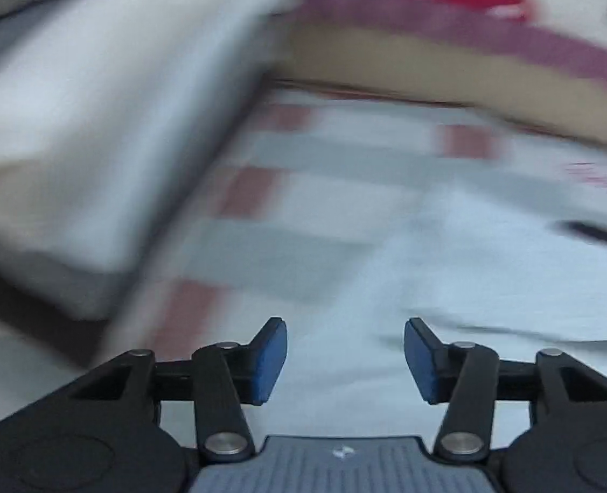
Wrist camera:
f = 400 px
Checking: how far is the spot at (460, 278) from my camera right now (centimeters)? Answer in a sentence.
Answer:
The range from the camera to the spot at (460, 278) is 27.2 centimeters.
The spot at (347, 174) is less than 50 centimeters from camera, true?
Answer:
yes
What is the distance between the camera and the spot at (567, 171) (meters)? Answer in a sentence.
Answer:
The distance between the lens and the spot at (567, 171) is 0.367 meters.
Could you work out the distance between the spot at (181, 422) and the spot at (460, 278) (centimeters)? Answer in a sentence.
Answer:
The distance from the spot at (181, 422) to the spot at (460, 278) is 20.9 centimeters.
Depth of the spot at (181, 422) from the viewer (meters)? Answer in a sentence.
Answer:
The camera is separated from the spot at (181, 422) by 0.213 meters.
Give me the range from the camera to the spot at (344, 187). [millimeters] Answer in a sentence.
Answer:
Looking through the camera, the spot at (344, 187) is about 341 millimeters away.
